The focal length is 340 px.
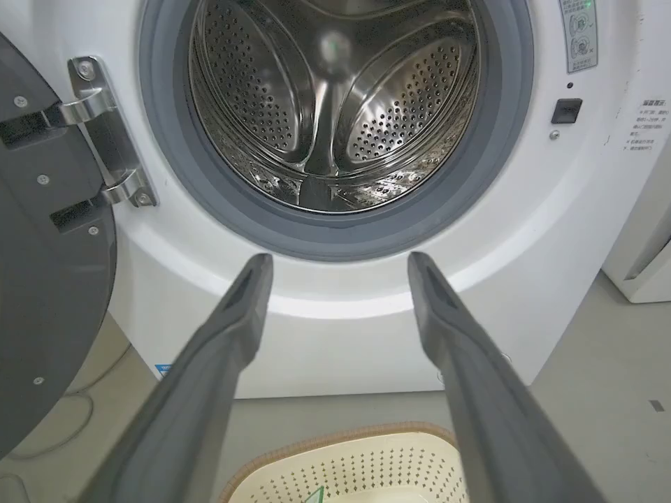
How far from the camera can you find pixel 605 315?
706mm

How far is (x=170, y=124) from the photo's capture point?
0.31 metres

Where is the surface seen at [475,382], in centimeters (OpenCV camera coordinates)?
(2.6, 2.5, 6.4)

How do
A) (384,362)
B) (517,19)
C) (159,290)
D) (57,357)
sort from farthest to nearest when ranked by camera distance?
(384,362) → (159,290) → (57,357) → (517,19)

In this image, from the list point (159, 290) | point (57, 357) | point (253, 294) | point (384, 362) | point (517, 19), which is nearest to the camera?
point (253, 294)

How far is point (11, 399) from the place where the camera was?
1.025 feet

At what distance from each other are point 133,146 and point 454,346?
349 millimetres

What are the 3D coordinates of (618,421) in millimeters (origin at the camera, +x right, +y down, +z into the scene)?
(466, 282, 537)

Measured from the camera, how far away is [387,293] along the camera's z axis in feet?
1.46

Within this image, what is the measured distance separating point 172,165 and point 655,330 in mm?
913

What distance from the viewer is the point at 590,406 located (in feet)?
1.84

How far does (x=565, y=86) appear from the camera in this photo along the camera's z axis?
0.936ft

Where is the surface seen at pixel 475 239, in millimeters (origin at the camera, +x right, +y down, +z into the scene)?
(162, -13, 393)

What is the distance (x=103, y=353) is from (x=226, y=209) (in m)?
0.56

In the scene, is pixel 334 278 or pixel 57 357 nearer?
pixel 57 357

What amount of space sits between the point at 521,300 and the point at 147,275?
456 millimetres

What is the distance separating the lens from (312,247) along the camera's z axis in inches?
15.96

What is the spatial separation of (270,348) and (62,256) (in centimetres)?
27.8

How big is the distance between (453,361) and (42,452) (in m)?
0.79

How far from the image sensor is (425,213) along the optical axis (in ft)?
1.26

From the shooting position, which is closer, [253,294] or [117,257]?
[253,294]

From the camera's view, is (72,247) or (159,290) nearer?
(72,247)

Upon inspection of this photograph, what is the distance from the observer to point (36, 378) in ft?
1.06
